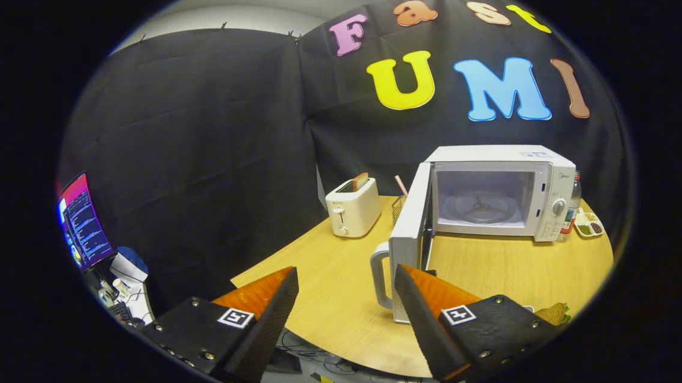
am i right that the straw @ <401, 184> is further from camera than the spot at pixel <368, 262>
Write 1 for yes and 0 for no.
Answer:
1
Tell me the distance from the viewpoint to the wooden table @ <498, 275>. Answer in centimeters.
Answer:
About 28.0 cm.
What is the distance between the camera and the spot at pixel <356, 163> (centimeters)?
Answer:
About 97.4 cm.
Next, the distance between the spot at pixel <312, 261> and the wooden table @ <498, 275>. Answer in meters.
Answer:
About 0.486 m.
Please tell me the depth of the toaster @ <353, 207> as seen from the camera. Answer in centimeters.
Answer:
About 56.0 cm.
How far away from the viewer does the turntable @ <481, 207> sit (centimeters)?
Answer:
About 47.0 cm.
